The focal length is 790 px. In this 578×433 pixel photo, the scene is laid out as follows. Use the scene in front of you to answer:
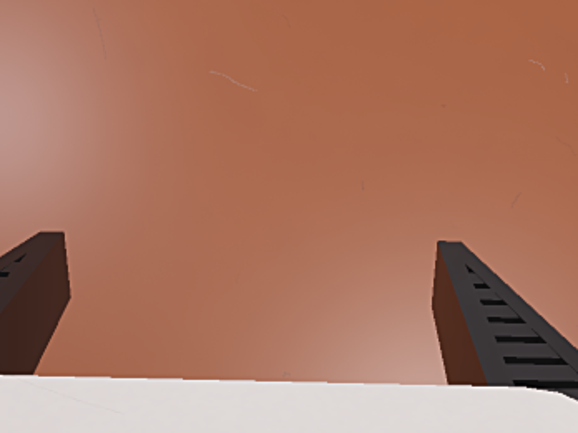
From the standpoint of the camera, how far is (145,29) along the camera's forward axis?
351 millimetres

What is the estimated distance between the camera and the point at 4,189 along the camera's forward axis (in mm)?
309

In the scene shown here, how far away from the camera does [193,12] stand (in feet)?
1.181

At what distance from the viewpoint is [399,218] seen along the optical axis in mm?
337

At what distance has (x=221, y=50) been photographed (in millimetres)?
355

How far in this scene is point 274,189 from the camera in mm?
331
